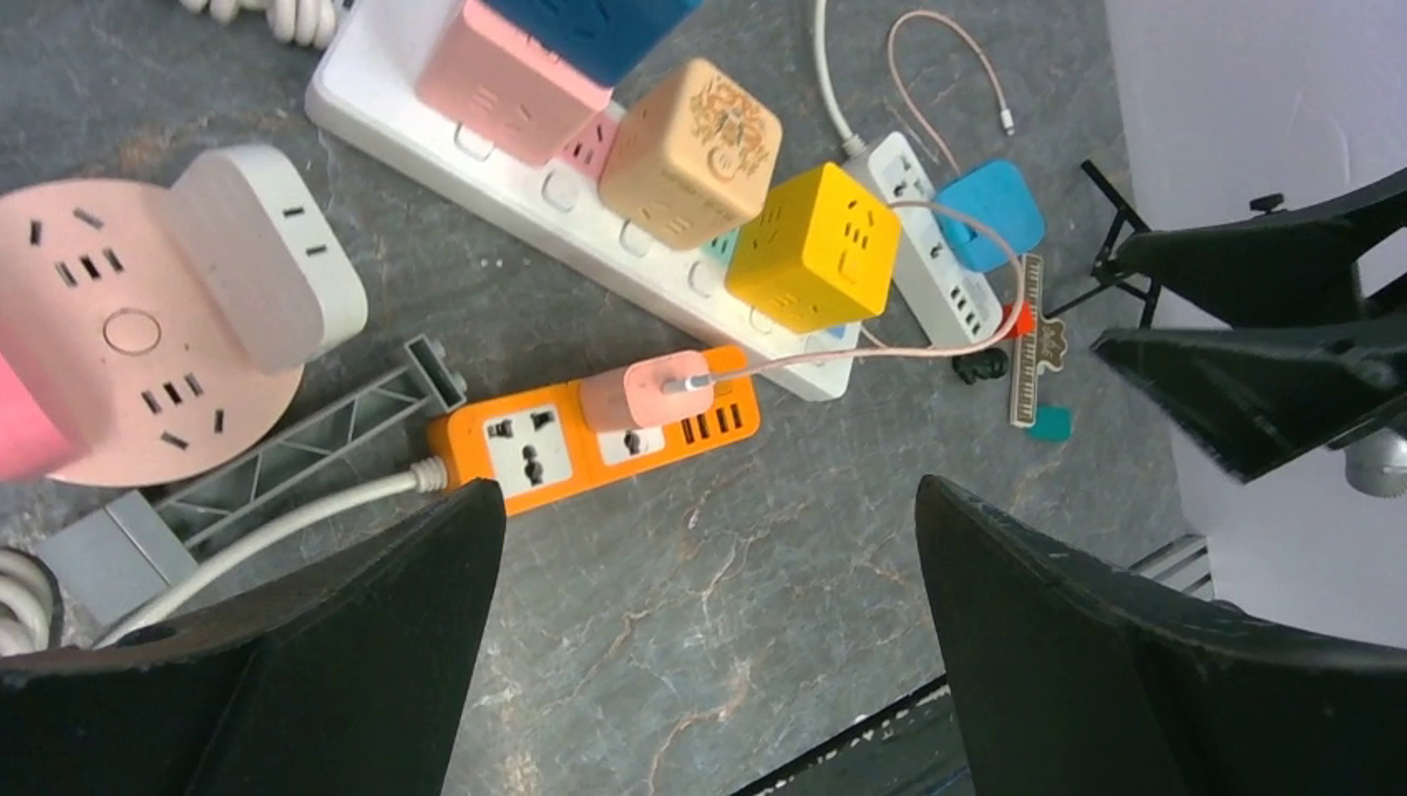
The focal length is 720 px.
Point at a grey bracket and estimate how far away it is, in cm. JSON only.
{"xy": [208, 509], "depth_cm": 24.3}
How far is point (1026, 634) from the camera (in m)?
0.096
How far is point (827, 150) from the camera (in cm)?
47.5
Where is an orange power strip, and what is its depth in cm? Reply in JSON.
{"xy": [515, 440], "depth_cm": 30.1}
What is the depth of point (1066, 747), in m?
0.085
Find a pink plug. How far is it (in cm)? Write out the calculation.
Location: (628, 402)
Endpoints: (639, 361), (655, 427)
Apparent span = sqrt((655 - 639)**2 + (427 - 361)**2) = 68 px
Real span ~ 2.8 cm
Depth = focal length * real span / apparent span = 720 * 2.8 / 68 = 29.6 cm
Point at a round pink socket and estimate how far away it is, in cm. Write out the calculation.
Location: (115, 315)
Endpoints: (80, 181), (196, 473)
Apparent span = sqrt((196 - 80)**2 + (473 - 181)**2) = 314 px
Real span ~ 9.9 cm
Depth = focal length * real span / apparent span = 720 * 9.9 / 314 = 22.7 cm
